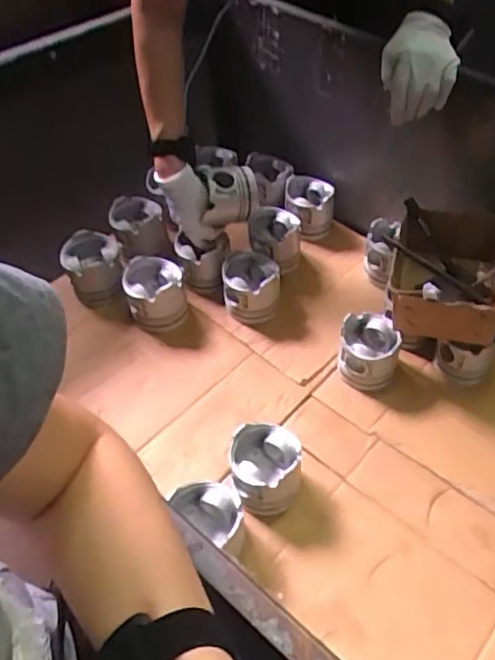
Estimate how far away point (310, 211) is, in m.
1.139
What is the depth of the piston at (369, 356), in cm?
95.1
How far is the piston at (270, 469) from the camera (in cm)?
81.2
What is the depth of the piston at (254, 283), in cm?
103.9
